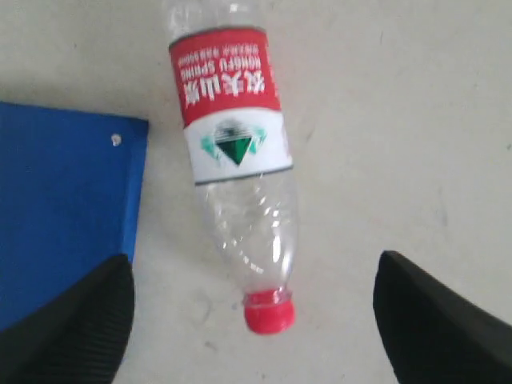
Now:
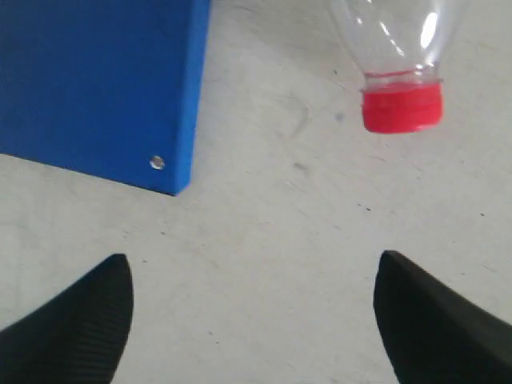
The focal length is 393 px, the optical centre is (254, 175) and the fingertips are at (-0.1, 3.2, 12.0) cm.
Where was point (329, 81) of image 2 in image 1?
[225, 281]
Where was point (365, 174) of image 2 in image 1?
[257, 349]
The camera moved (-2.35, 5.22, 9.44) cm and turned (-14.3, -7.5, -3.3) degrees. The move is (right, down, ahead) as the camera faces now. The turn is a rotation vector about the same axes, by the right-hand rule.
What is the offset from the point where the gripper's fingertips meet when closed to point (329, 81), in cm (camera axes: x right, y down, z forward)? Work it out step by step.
Same point in image 1: (225, 281)
Lens distortion: small
Corrected for the turn = (225, 281) rotated by (14.3, 7.5, 3.3) degrees = (274, 180)
Disparity in y = 180 - 81 = 99 px
Pixels from centre = 180 - 175 = 5 px
Depth = (focal length * move down - pixels from centre * move ahead) / disparity = (393 * 5.22 - 5 * 9.44) / 99 = (2051.46 - 47.2) / 99 = 2004.26 / 99 = 20.2 cm
Right of the camera = (x - centre x) * depth / focal length = (329 - 254) * 20.2 / 393 = 3.9 cm
Down from the camera = (y - centre y) * depth / focal length = (81 - 175) * 20.2 / 393 = -4.8 cm
Offset = (right, down, depth) - fingertips = (3.9, -4.8, 20.2) - (-0.1, 3.2, 12.0) = (4.0, -8.0, 8.2) cm
Is that point where the fingertips would close? no
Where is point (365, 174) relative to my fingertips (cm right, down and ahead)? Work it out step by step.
Same point in image 1: (257, 349)
Lens distortion: small
Corrected for the turn = (257, 349) rotated by (14.3, 7.5, 3.3) degrees = (300, 243)
Disparity in y = 243 - 174 = 69 px
Pixels from centre = 243 - 175 = 68 px
Depth = (focal length * move down - pixels from centre * move ahead) / disparity = (393 * 5.22 - 68 * 9.44) / 69 = (2051.46 - 641.92) / 69 = 1409.54 / 69 = 20.4 cm
Right of the camera = (x - centre x) * depth / focal length = (365 - 254) * 20.4 / 393 = 5.8 cm
Down from the camera = (y - centre y) * depth / focal length = (174 - 175) * 20.4 / 393 = -0.1 cm
Offset = (right, down, depth) - fingertips = (5.8, -0.1, 20.4) - (-0.1, 3.2, 12.0) = (5.9, -3.3, 8.4) cm
Is that point where the fingertips would close? no
